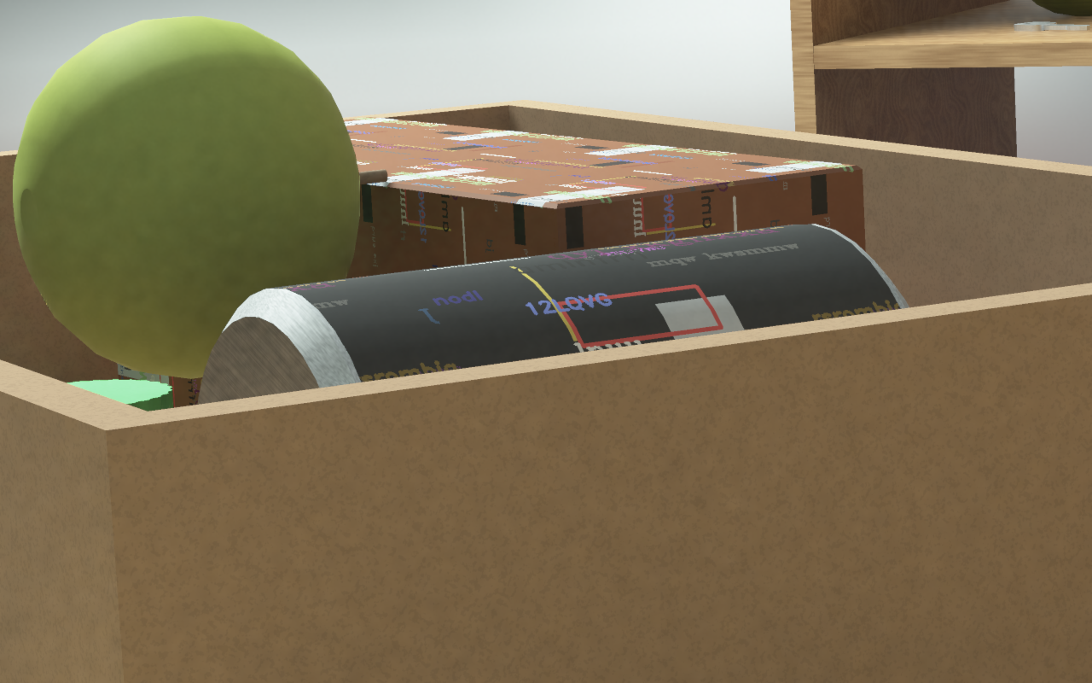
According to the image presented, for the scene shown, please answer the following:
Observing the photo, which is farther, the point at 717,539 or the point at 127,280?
the point at 127,280

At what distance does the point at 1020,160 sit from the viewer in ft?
2.402

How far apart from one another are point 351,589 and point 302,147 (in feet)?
0.627

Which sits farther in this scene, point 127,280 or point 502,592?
point 127,280

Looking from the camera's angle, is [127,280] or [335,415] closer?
[335,415]

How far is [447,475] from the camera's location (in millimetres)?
500

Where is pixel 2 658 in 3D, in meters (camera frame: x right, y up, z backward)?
(-0.079, -0.046, -0.526)

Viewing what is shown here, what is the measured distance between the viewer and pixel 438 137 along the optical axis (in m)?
0.797

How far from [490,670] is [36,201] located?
204 mm

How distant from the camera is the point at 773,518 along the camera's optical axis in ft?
1.726

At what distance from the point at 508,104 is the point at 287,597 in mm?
436

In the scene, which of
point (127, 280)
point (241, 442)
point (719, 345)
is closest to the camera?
point (241, 442)

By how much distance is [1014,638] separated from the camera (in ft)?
1.800

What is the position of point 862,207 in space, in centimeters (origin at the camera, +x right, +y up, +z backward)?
(6.1, 2.6, -70.1)

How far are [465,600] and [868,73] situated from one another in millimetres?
1436

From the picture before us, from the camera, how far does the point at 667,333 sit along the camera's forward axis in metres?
0.590

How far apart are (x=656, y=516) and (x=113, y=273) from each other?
18.2 centimetres

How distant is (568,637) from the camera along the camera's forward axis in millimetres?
512

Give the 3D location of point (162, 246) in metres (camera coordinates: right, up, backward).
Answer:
(-0.070, 0.017, -0.663)

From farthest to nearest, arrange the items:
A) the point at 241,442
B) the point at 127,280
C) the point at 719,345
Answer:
the point at 127,280 → the point at 719,345 → the point at 241,442

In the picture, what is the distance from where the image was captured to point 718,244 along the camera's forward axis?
61.5 cm

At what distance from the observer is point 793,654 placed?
530 millimetres

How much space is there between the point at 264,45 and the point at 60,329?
0.200 meters
